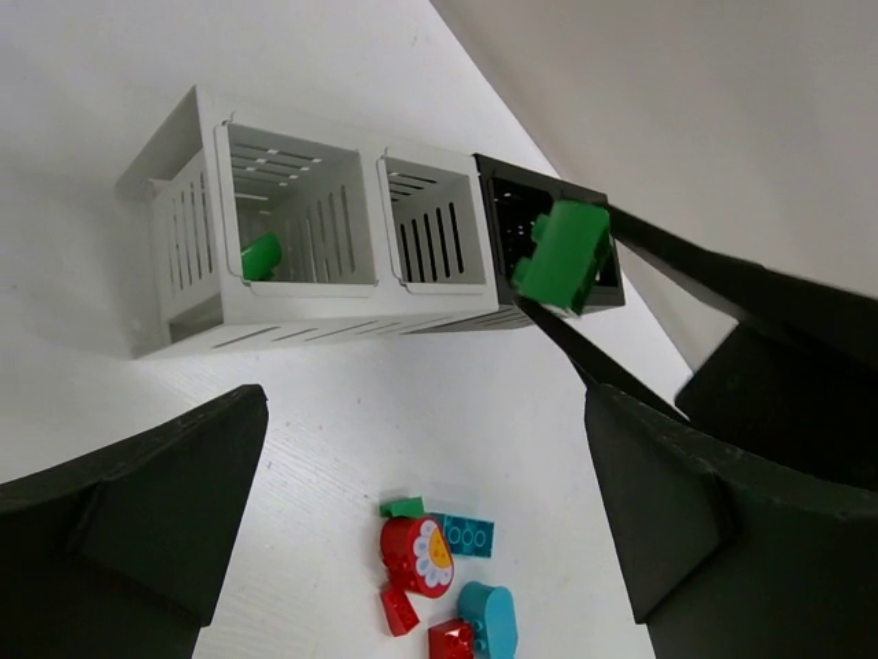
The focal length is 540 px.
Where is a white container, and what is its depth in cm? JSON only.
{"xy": [376, 216], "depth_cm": 29.2}
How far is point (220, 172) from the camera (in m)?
0.232
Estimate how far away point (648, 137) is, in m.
0.652
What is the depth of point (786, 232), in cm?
69.3
